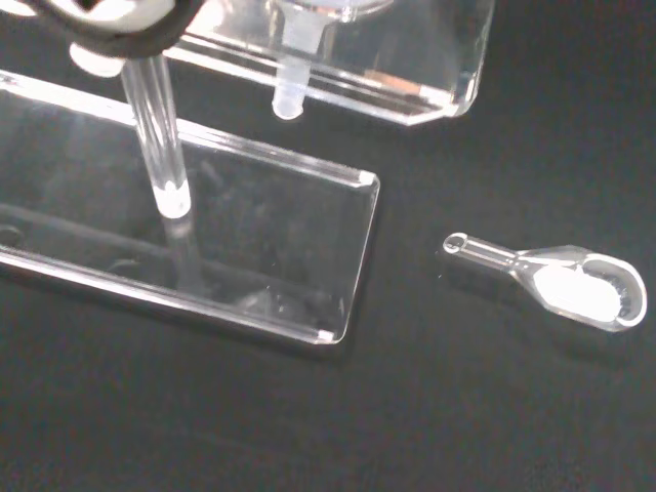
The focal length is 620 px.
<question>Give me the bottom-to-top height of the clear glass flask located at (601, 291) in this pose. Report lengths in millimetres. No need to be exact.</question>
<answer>19 mm</answer>
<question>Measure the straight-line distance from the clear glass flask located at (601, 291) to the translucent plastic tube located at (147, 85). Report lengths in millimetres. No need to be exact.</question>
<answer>244 mm</answer>
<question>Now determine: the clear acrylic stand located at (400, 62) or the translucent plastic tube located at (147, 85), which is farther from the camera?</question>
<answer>the translucent plastic tube</answer>
